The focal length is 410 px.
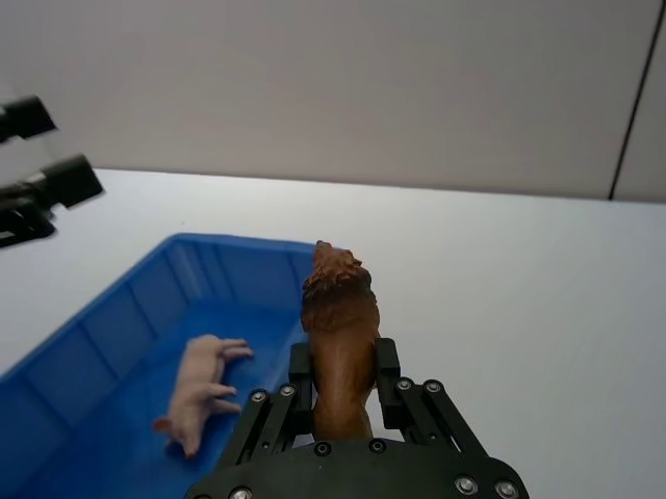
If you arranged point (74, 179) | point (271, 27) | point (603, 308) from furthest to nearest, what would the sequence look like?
point (271, 27) > point (603, 308) > point (74, 179)

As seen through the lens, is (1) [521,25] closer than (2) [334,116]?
Yes

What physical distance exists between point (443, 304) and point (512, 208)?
17.9 centimetres

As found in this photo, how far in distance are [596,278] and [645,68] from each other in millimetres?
208

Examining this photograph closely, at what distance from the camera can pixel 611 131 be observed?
1.386 feet

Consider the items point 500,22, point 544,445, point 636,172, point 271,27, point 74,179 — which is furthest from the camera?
point 271,27

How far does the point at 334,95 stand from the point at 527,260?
1.000ft

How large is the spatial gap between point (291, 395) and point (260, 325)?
0.745 feet

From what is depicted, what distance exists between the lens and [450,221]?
0.46 metres

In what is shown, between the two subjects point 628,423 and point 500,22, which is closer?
point 628,423

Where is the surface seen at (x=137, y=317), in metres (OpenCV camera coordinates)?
(-0.161, 0.056, 0.340)

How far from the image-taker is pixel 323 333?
16.4 centimetres

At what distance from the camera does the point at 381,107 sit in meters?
0.51

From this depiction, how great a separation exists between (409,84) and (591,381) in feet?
1.17

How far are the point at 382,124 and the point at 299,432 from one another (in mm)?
443

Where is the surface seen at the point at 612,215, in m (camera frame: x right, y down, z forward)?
(0.298, -0.036, 0.430)

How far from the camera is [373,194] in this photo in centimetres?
53.9

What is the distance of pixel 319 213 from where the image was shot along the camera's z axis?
520mm

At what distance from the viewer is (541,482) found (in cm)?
23.1

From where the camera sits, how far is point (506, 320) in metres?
0.34

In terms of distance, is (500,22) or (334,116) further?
(334,116)

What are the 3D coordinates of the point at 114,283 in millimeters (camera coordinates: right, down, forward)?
(-172, 27, 326)

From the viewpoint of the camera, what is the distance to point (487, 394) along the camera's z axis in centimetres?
28.2
